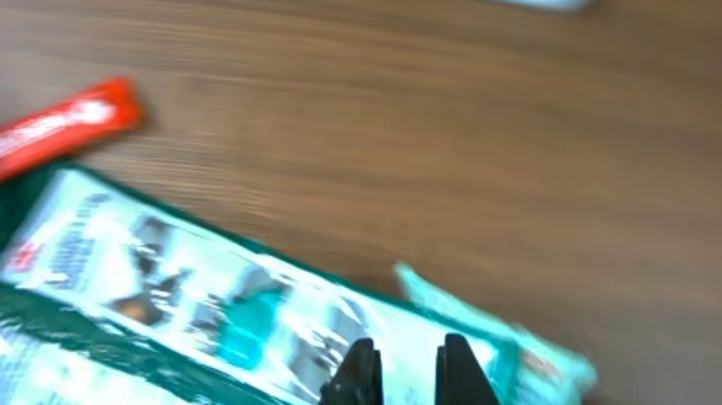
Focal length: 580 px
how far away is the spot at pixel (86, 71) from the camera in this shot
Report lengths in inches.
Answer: Its depth is about 13.3 inches.
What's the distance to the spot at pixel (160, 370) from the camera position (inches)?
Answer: Maybe 11.4 inches.
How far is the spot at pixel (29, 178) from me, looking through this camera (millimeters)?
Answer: Estimated at 315 millimeters.
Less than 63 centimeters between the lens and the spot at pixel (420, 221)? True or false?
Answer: True.
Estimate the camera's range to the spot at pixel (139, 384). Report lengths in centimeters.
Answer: Roughly 29.1 centimeters.
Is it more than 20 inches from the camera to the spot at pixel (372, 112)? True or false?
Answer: False.
